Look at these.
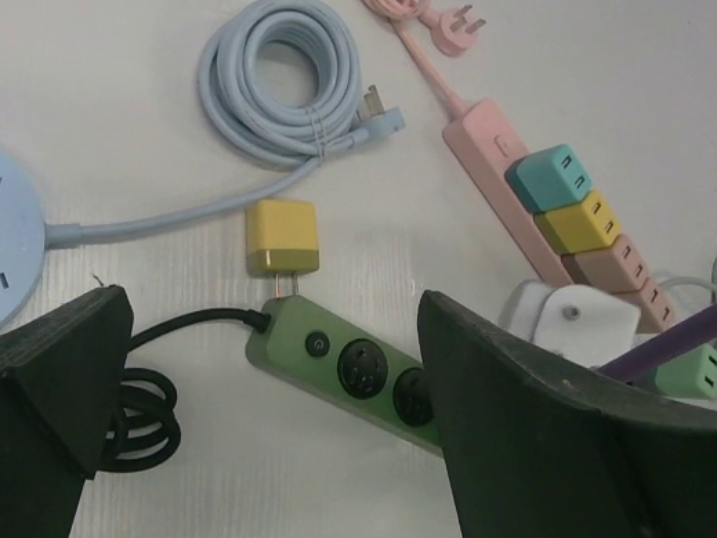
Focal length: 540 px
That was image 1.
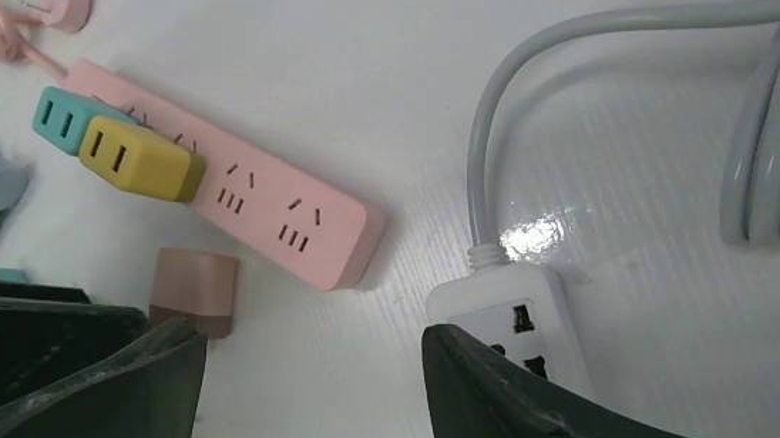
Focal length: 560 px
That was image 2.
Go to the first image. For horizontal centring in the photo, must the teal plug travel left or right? left
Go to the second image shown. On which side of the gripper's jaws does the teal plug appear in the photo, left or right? left
